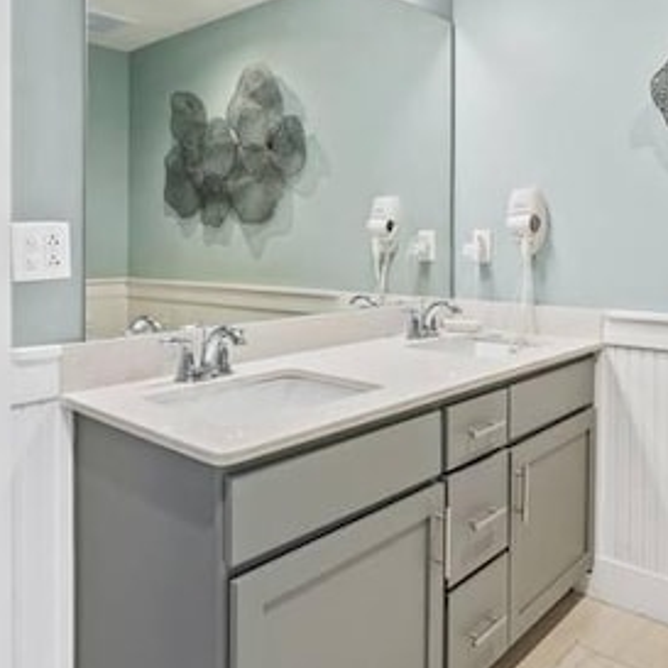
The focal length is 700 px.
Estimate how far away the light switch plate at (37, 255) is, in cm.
146.2
